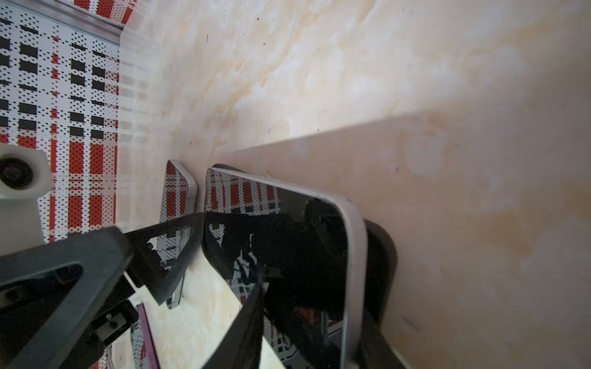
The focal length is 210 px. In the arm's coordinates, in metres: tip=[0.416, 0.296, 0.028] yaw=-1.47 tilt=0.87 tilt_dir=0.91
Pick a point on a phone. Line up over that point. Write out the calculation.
Phone: at (286, 232)
Where the gripper would land: (296, 298)
Error right in the image ~ 0.004 m
Error up in the image ~ 0.030 m
Image right, in the arm's axes = (cos(yaw), sin(yaw)) = (cos(-1.47), sin(-1.47)) = (0.101, -0.995)
Image up, in the arm's axes = (-sin(yaw), cos(yaw)) = (0.995, 0.101)
Move = error right * image right + error up * image up = 0.004 * (0.101, -0.995) + 0.030 * (0.995, 0.101) = (0.030, -0.001) m
Goal = tip + move = (0.416, 0.296) + (0.030, -0.001) = (0.446, 0.295) m
Distance to move = sqrt(0.030**2 + (-0.001)**2) = 0.030 m
Lined up before the move (within 0.02 m)? 0.030 >= 0.02, so no
